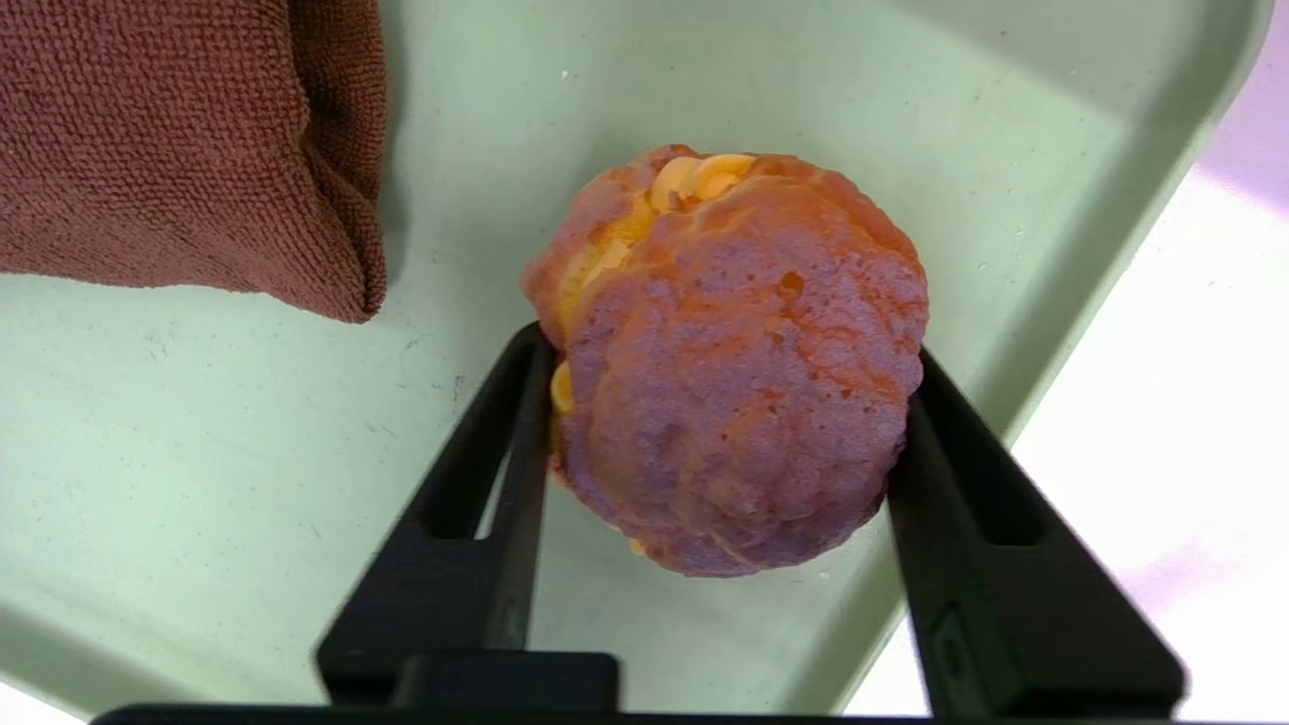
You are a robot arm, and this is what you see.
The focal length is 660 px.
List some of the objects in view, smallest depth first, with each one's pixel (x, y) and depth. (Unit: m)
brown cloth: [234, 145]; 0.090 m
light green tray: [193, 482]; 0.158 m

